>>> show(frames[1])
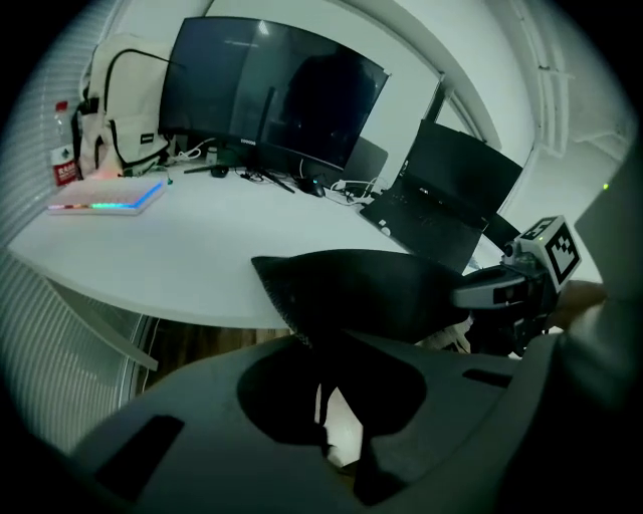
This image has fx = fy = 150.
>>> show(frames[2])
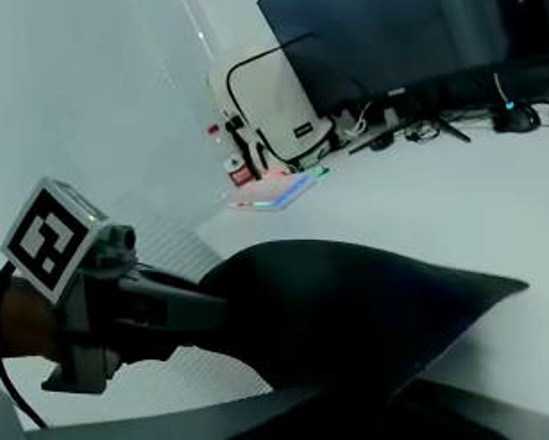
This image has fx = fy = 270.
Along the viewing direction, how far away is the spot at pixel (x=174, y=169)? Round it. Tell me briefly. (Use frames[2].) Depth: 86 cm.
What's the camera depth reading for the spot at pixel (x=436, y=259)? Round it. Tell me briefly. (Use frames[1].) It's 36 cm away.
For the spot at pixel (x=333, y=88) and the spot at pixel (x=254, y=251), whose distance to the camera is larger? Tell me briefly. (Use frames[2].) the spot at pixel (x=333, y=88)
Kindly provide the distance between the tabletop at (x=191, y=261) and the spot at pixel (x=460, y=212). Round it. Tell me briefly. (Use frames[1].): About 71 cm, straight-line.
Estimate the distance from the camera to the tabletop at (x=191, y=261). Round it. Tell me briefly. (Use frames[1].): Roughly 15 cm from the viewpoint.
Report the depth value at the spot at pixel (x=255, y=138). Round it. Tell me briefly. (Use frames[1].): About 35 cm from the camera.
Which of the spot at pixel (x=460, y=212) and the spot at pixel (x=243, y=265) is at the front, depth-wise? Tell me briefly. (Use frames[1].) Pretty sure it's the spot at pixel (x=243, y=265).
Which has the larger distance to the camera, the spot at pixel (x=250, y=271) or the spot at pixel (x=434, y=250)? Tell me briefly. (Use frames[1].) The spot at pixel (x=434, y=250) is more distant.
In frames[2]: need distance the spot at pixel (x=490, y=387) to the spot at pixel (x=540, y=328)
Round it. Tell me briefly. Around 5 cm.
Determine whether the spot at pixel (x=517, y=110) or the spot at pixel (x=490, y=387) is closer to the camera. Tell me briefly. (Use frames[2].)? The nearer one is the spot at pixel (x=490, y=387).
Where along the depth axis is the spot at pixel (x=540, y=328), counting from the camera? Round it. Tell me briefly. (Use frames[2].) Its depth is about 10 cm.
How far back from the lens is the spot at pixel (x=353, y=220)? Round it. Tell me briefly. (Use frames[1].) Estimated at 44 cm.
